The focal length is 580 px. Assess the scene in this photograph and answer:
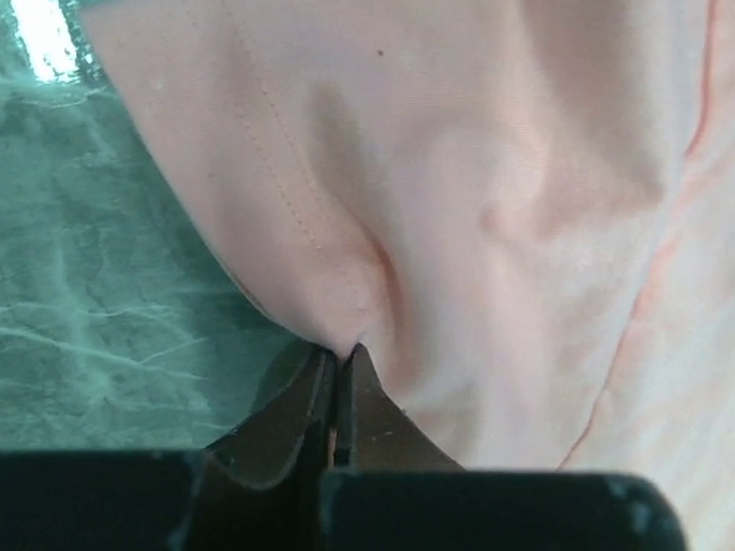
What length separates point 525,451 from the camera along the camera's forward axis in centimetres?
19.5

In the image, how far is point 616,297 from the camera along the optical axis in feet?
0.592

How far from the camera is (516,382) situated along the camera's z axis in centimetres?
18.2

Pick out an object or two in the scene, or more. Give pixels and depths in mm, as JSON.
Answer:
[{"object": "cloth", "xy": [487, 152], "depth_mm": 151}]

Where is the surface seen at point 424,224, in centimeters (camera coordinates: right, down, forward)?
(1.5, -1.4, 15.2)

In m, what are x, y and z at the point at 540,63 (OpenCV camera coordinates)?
(0.044, -0.054, 0.148)

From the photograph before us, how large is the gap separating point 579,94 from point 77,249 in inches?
5.20

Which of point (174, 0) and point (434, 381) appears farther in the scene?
point (434, 381)

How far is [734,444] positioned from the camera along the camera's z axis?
22.8 cm

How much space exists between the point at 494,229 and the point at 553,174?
23 mm

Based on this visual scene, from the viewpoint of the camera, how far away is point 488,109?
0.485 ft

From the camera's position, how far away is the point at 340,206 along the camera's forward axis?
14.8 centimetres

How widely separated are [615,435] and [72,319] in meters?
0.180

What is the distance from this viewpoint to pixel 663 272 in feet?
0.601

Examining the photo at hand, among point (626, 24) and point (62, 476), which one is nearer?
point (62, 476)

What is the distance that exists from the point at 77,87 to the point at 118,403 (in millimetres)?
81

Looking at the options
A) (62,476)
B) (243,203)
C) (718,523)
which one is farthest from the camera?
(718,523)

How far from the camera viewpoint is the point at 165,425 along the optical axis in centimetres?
16.0
